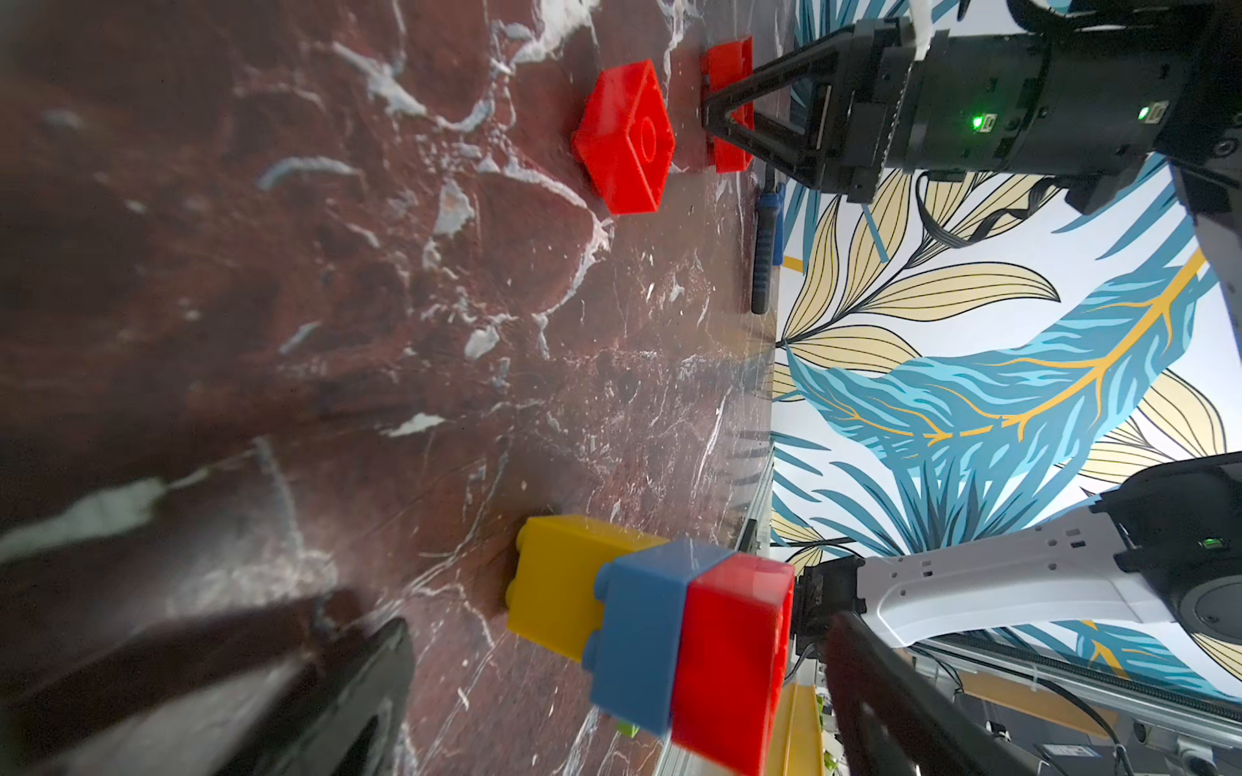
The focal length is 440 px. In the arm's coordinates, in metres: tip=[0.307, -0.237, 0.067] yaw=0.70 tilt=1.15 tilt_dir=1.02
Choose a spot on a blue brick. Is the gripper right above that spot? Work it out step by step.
Blue brick: pixel (644, 580)
Going straight down, the gripper lands at: (448, 572)
Error right in the picture ≈ 0.009 m
Error up in the picture ≈ 0.007 m
Picture right, in the arm's axes = (cos(yaw), sin(yaw)) = (cos(0.70), sin(0.70)) = (0.765, 0.644)
Picture up, in the arm's axes = (-sin(yaw), cos(yaw)) = (-0.644, 0.765)
Move = error right × picture right + error up × picture up = 0.009 × (0.765, 0.644) + 0.007 × (-0.644, 0.765) = (0.002, 0.011) m
New position = tip + move = (0.307, -0.237) + (0.002, 0.011) = (0.309, -0.226) m
Length of the move = √(0.002² + 0.011²) = 0.011 m
Lined up (within 0.02 m)? 0.011 < 0.02, so yes
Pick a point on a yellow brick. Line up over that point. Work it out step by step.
Yellow brick: pixel (566, 545)
Going straight down, the gripper lands at: (448, 572)
Error right in the picture ≈ 0.026 m
Error up in the picture ≈ -0.001 m
Picture right, in the arm's axes = (cos(yaw), sin(yaw)) = (cos(0.70), sin(0.70)) = (0.765, 0.644)
Picture up, in the arm's axes = (-sin(yaw), cos(yaw)) = (-0.644, 0.765)
Move = error right × picture right + error up × picture up = 0.026 × (0.765, 0.644) + (-0.001) × (-0.644, 0.765) = (0.021, 0.016) m
New position = tip + move = (0.307, -0.237) + (0.021, 0.016) = (0.328, -0.221) m
Length of the move = √(0.021² + 0.016²) = 0.026 m
Already lined up (within 0.02 m)? 0.026 ≥ 0.02, so no
